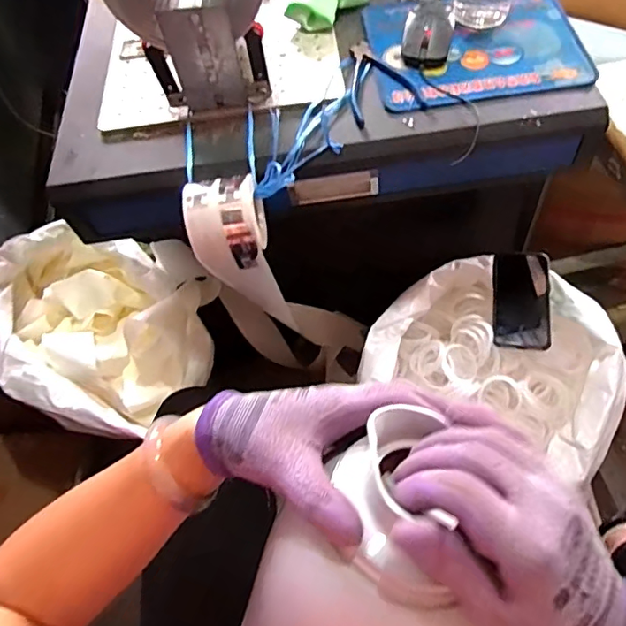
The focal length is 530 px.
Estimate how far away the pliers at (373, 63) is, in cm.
66.2
